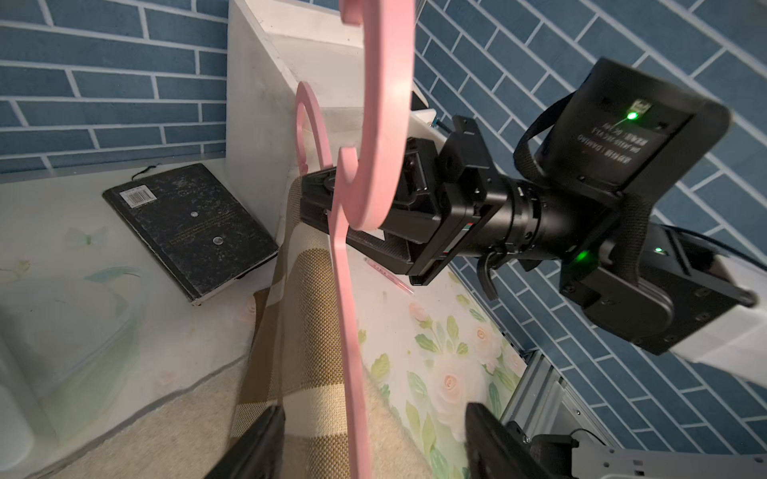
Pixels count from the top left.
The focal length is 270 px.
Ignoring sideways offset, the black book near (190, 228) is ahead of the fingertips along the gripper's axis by 33 centimeters.
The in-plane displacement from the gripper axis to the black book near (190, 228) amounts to 29 centimeters left and 6 centimeters down.
